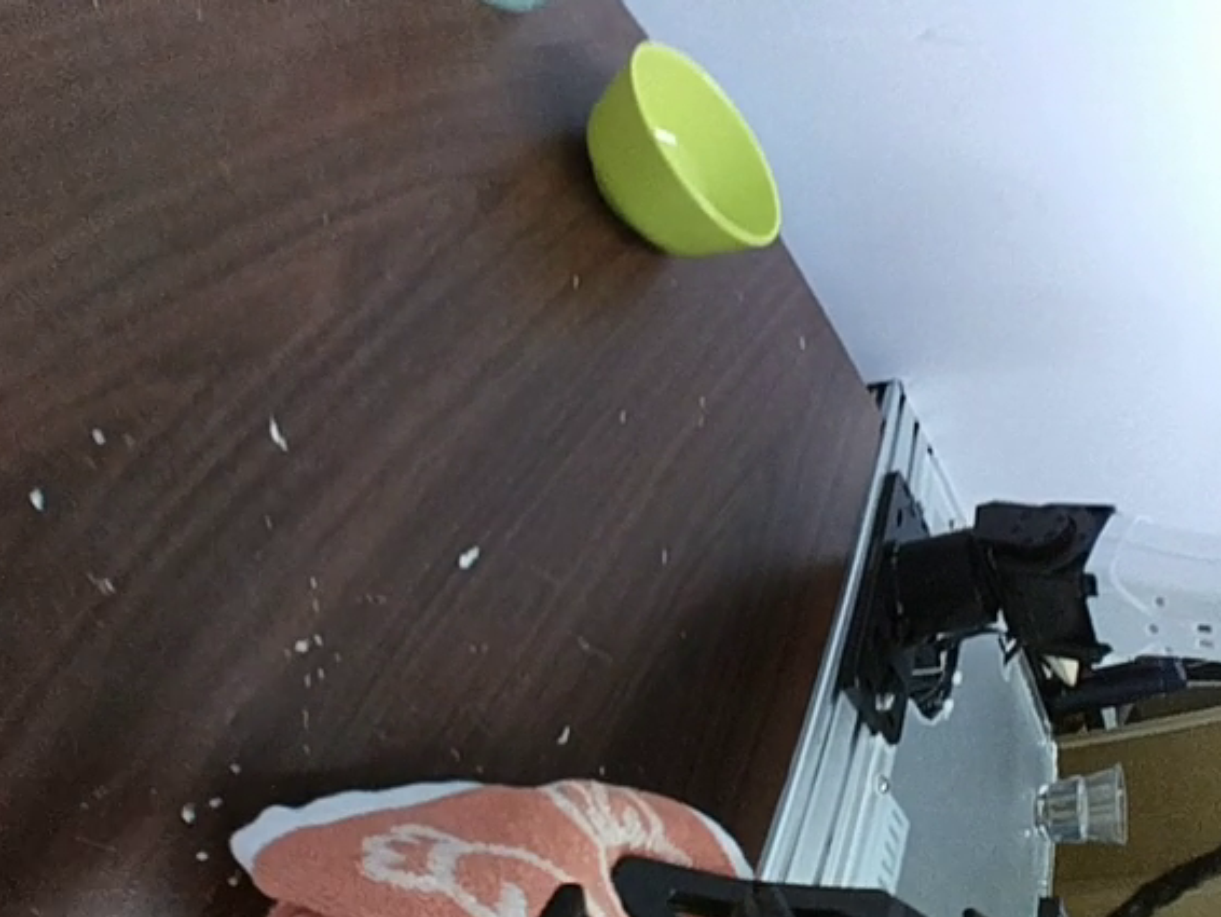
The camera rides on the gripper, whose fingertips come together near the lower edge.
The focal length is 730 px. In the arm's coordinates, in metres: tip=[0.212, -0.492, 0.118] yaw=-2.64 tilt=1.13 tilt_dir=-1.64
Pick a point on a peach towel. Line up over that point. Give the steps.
Peach towel: at (408, 905)
Where the gripper would land: (454, 891)
Offset right in the picture ≈ -0.008 m
Offset up in the picture ≈ -0.004 m
Picture right, in the arm's axes = (cos(yaw), sin(yaw)) = (cos(-2.64), sin(-2.64)) = (-0.877, -0.481)
Picture up, in the arm's axes = (-sin(yaw), cos(yaw)) = (0.481, -0.877)
Move = offset right × picture right + offset up × picture up = -0.008 × (-0.877, -0.481) + (-0.004) × (0.481, -0.877) = (0.005, 0.007) m
New position = tip + move = (0.212, -0.492) + (0.005, 0.007) = (0.217, -0.485) m
Distance to move = √(0.005² + 0.007²) = 0.009 m
Already lined up (within 0.02 m)? 0.009 < 0.02, so yes
